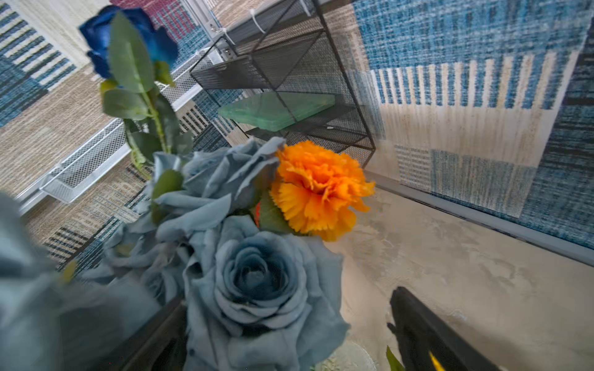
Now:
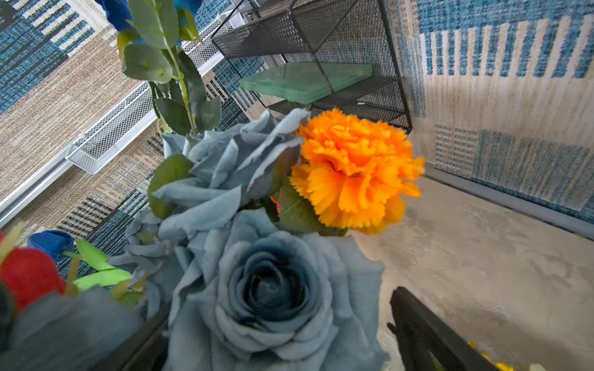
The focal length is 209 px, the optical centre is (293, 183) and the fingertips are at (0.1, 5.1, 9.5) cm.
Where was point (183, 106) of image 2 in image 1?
[158, 139]
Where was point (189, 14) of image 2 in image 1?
[165, 65]
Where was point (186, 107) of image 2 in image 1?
[160, 140]
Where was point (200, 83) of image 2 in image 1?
[174, 118]
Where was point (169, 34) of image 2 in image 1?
[145, 81]
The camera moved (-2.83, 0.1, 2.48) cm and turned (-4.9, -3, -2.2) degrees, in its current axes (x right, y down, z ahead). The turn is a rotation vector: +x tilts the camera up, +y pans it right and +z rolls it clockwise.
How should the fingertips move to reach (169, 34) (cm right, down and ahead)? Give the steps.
Match in image 1: (145, 81)
Lens distortion: small
Without the rotation = (145, 81) rotated by (4.9, 3, 2.2) degrees = (159, 56)
Parallax in y = 56 - 34 = 22 px
Pixels from centre = 56 - 183 = -127 px
Depth = (focal length * move down - pixels from centre * move ahead) / parallax = (209 * 0.1 - (-127) * 2.48) / 22 = (20.9 - (-314.96)) / 22 = 335.86 / 22 = 15.3 cm
Right of the camera: about -9.1 cm
Down from the camera: about -10.2 cm
Offset = (right, down, depth) - fingertips = (-9.1, -10.2, 15.3) - (0.1, 5.1, 9.5) = (-9.2, -15.3, 5.8) cm
Between the fingers? no
